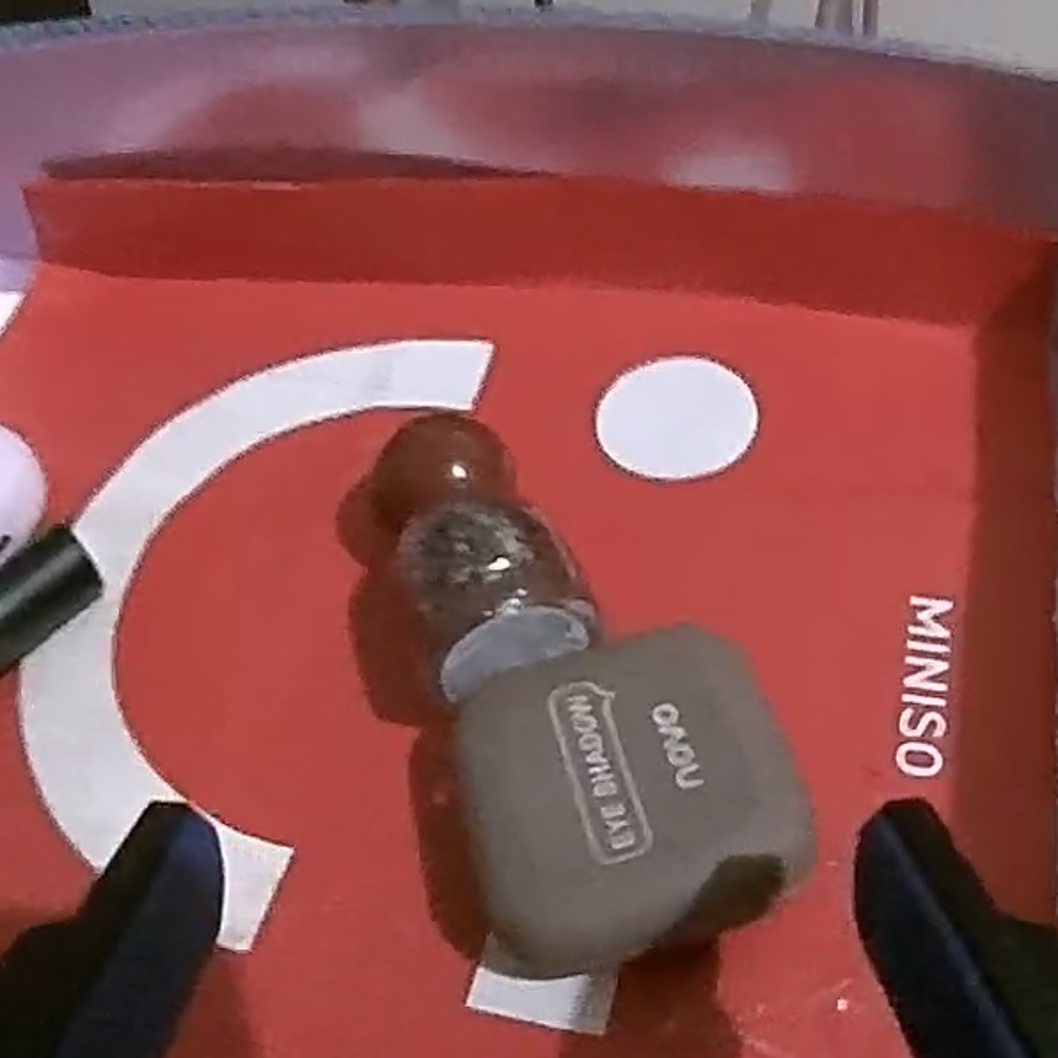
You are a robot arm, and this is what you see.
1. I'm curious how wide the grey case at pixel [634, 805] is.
The span of the grey case at pixel [634, 805] from edge to edge is 47 mm.
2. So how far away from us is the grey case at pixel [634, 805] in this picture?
The range from the camera to the grey case at pixel [634, 805] is 147 mm.
